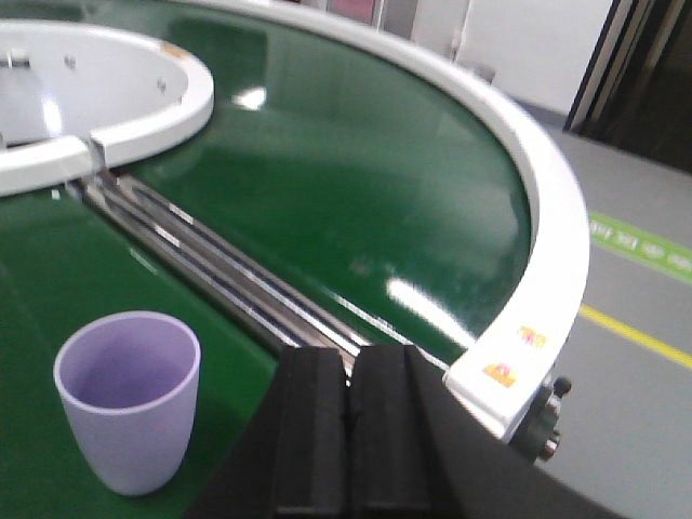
Q: Edge to edge, how wide is the lilac cup at (128, 395)? Use a full sentence.
A: To grasp the lilac cup at (128, 395), the gripper must open about 7.2 centimeters.
Q: What's the distance to the lilac cup at (128, 395) from the camera position? Use a full sentence.
A: The lilac cup at (128, 395) lies at roughly 35.7 centimeters from the camera.
Q: How long is the lilac cup at (128, 395) from one end to the other? Use a full sentence.
A: The physical length of the lilac cup at (128, 395) comes to roughly 11.4 centimeters.
